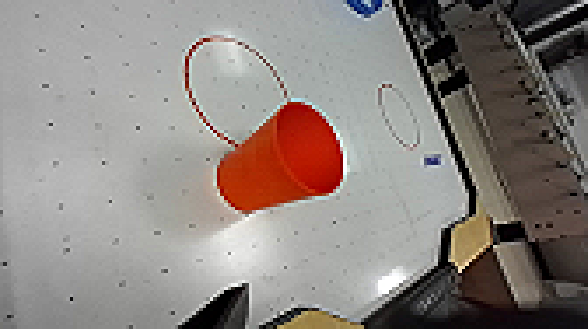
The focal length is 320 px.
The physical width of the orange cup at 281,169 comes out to 52 mm.
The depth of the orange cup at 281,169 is 203 mm.
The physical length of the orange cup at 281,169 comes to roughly 96 mm.
